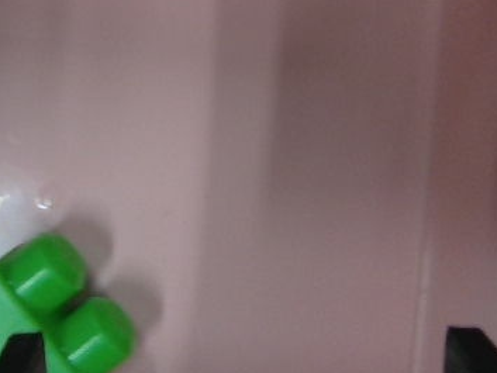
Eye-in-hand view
Operator: In order to align with the green brick at (0, 324), should the arm translate left or right?
(A) right (B) left
Robot: (B)
